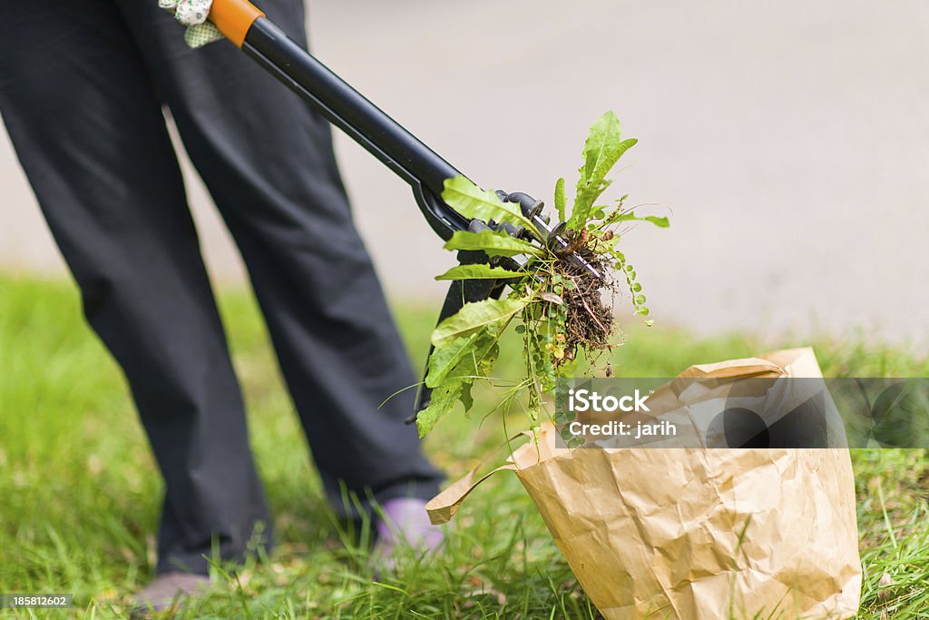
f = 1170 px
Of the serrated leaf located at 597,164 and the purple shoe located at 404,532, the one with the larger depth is the purple shoe.
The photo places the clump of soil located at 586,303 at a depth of 1.2m.
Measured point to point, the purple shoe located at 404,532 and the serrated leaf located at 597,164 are 0.6m apart.
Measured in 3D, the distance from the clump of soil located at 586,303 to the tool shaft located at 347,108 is 0.3m.
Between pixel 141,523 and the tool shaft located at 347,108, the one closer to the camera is the tool shaft located at 347,108.
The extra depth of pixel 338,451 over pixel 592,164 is 0.5m.
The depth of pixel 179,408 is 1.6m.
